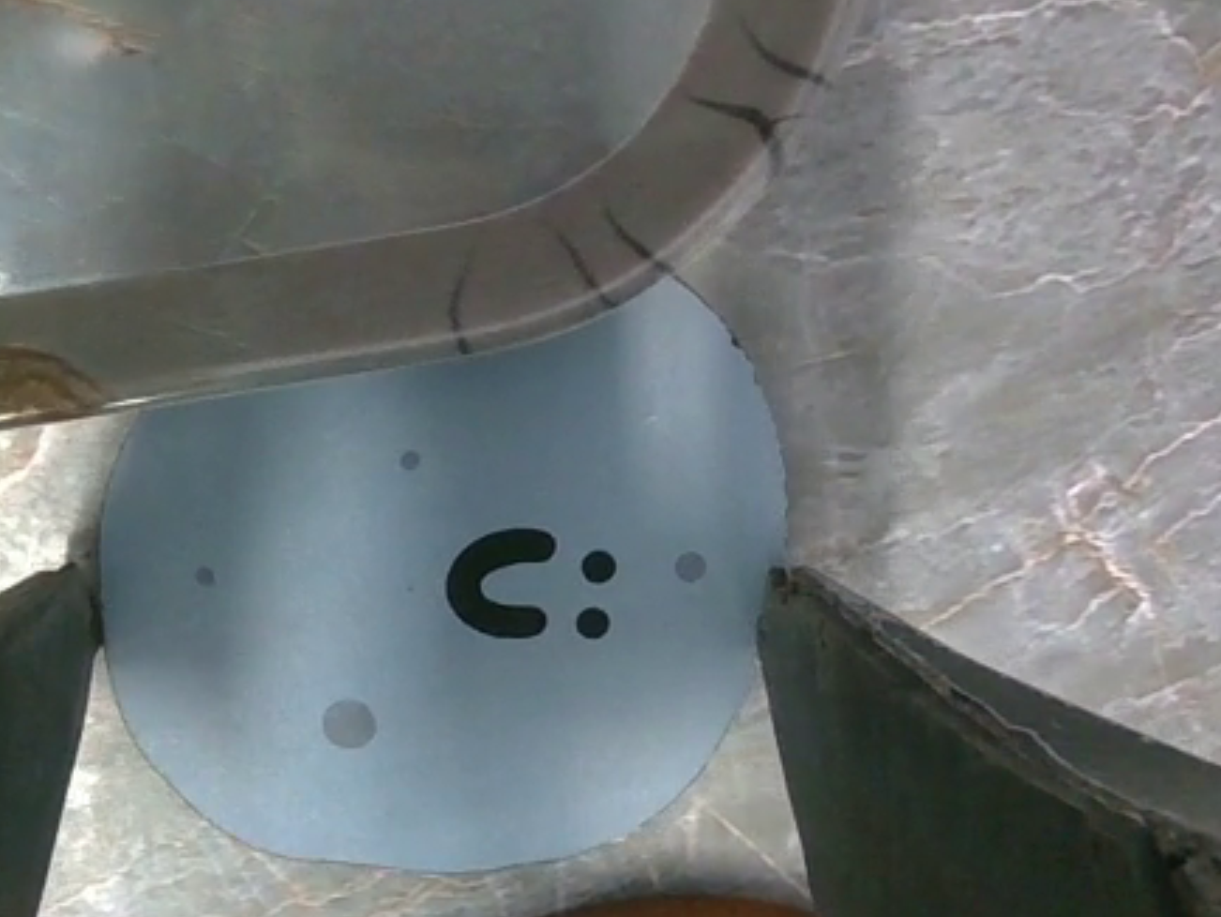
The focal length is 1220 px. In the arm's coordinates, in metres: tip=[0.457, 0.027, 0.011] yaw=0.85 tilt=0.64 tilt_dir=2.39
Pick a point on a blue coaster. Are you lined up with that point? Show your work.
Blue coaster: pixel (440, 620)
Where the gripper would land if lowered vertically: (419, 584)
Gap right in the picture ≈ 0.003 m
Gap up in the picture ≈ -0.005 m
Picture right, in the arm's axes = (cos(yaw), sin(yaw)) = (cos(0.85), sin(0.85)) = (0.660, 0.751)
Picture up, in the arm's axes = (-sin(yaw), cos(yaw)) = (-0.751, 0.660)
Move = gap right × picture right + gap up × picture up = 0.003 × (0.660, 0.751) + (-0.005) × (-0.751, 0.660) = (0.006, -0.001) m
Target = tip + move = (0.457, 0.027) + (0.006, -0.001) = (0.463, 0.026) m
Length of the move = √(0.006² + (-0.001)²) = 0.006 m
Lined up (within 0.02 m)? 0.006 < 0.02, so yes
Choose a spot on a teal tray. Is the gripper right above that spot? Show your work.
Teal tray: pixel (375, 310)
Where the gripper would land if lowered vertically: (419, 584)
Gap right in the picture ≈ -0.005 m
Gap up in the picture ≈ 0.036 m
Picture right, in the arm's axes = (cos(yaw), sin(yaw)) = (cos(0.85), sin(0.85)) = (0.660, 0.751)
Picture up, in the arm's axes = (-sin(yaw), cos(yaw)) = (-0.751, 0.660)
Move = gap right × picture right + gap up × picture up = -0.005 × (0.660, 0.751) + 0.036 × (-0.751, 0.660) = (-0.030, 0.020) m
Target = tip + move = (0.457, 0.027) + (-0.030, 0.020) = (0.427, 0.047) m
Length of the move = √((-0.030)² + 0.020²) = 0.036 m
Lined up (within 0.02 m)? 0.036 ≥ 0.02, so no
